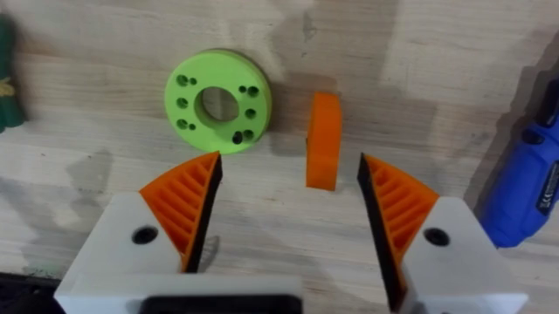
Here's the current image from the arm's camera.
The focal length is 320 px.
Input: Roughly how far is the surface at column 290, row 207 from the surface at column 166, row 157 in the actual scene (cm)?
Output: 13.3 cm
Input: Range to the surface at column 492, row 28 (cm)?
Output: 24.2 cm
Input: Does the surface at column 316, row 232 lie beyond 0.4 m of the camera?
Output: No
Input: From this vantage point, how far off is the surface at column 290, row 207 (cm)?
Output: 33.1 cm
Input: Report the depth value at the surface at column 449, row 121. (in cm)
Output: 27.8 cm
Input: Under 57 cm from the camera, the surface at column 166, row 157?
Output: Yes
